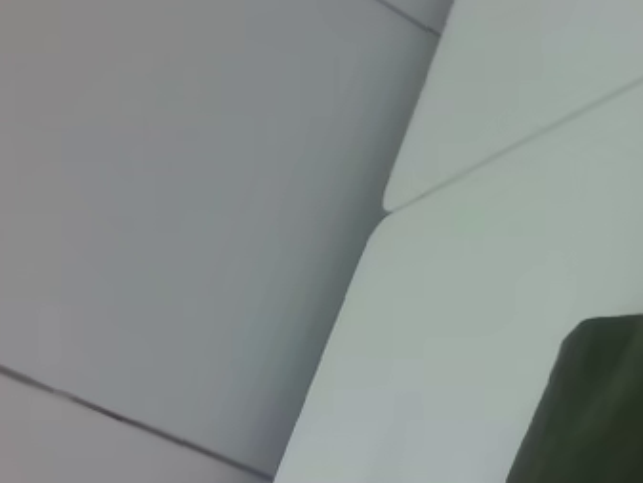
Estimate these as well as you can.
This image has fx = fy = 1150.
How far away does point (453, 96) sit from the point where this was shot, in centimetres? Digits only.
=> 85.9
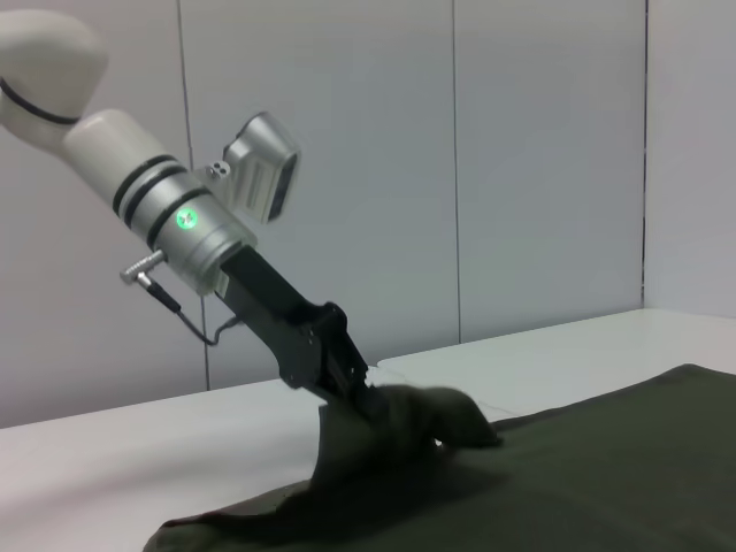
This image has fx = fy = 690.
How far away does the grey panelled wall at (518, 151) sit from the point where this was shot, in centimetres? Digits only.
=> 108.6
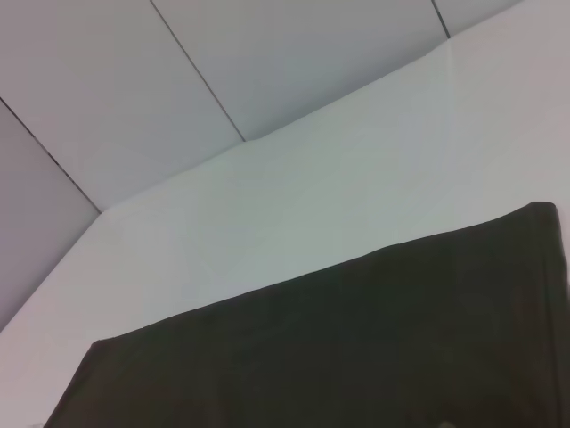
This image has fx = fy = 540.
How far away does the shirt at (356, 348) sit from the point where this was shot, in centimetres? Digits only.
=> 39.8
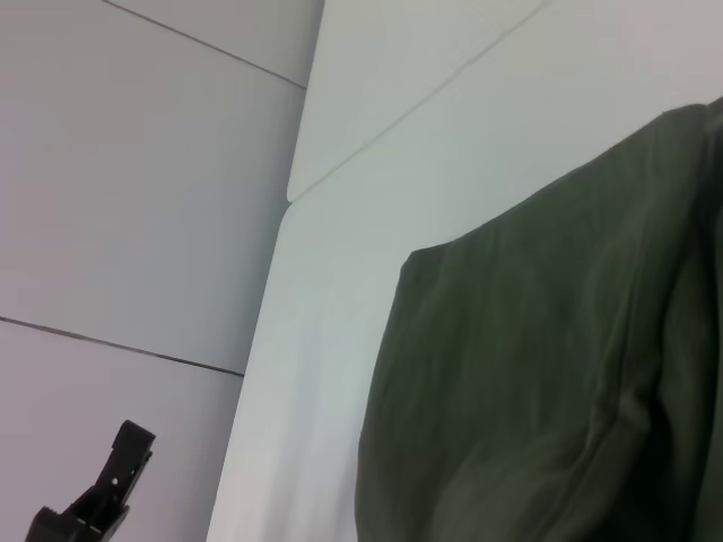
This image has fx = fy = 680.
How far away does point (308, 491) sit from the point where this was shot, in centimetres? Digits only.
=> 55.0
